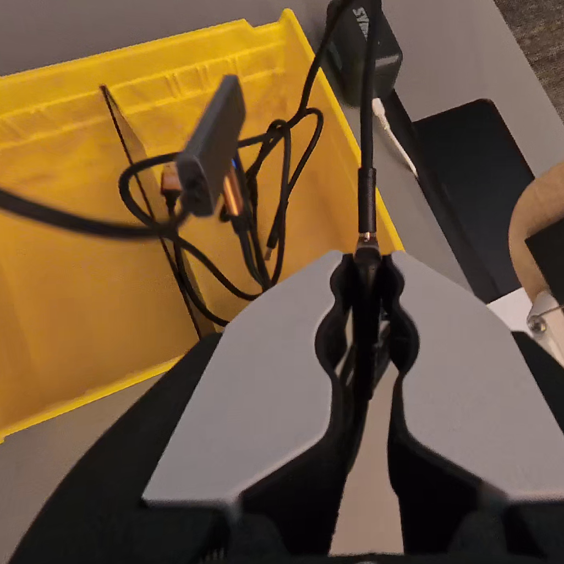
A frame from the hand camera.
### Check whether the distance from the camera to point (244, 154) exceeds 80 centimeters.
no

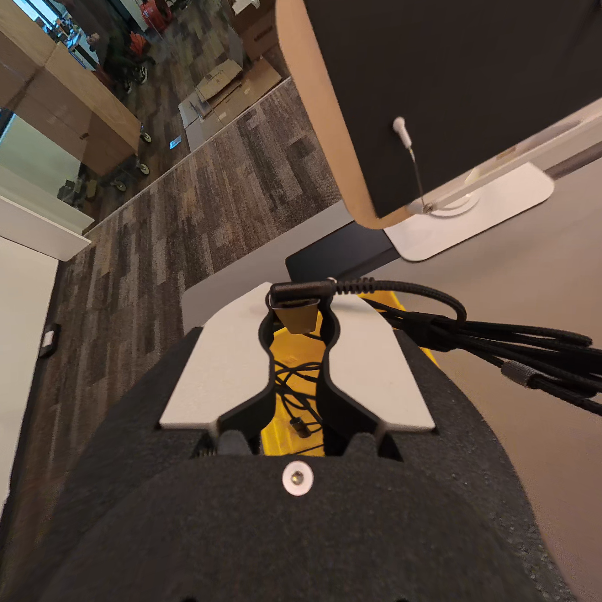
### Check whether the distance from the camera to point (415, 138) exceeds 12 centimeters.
yes

